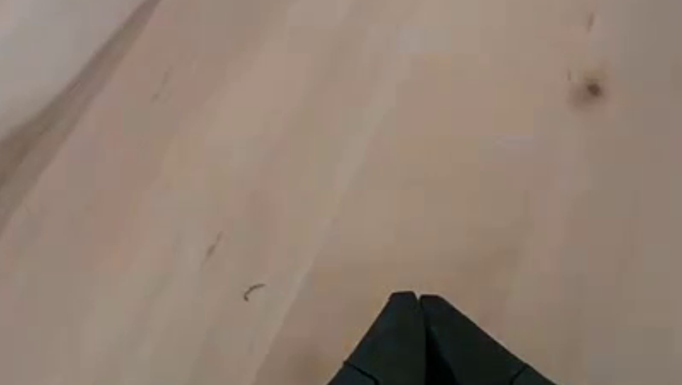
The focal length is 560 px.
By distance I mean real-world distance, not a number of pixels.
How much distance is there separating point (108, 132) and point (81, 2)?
0.194 feet

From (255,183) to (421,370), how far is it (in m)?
0.083

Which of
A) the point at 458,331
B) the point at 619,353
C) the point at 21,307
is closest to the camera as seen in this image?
the point at 458,331

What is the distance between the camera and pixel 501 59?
15.5cm

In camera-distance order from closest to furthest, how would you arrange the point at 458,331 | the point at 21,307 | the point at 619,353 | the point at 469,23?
the point at 458,331
the point at 619,353
the point at 21,307
the point at 469,23

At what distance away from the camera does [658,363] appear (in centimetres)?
11.0

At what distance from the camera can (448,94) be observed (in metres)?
0.151

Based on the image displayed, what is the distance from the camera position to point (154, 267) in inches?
5.36

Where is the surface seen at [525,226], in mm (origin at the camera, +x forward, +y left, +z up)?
(128, -44, -8)

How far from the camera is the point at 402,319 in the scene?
0.303 feet

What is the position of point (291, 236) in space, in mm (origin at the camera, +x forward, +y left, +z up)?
(136, 12, -11)

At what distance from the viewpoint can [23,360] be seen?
0.129 m

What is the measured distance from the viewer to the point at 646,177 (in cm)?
13.2

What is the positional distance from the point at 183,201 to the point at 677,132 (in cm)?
12.7

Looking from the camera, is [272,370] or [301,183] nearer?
[272,370]

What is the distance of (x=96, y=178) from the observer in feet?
0.497

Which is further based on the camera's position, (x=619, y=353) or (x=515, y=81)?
(x=515, y=81)

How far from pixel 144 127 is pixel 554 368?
122 mm

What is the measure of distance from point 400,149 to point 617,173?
2.14 inches

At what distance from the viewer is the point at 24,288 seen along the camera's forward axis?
0.453ft

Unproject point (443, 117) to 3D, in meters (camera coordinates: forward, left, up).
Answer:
(0.148, -0.028, 0.020)

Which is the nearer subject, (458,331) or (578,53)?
(458,331)
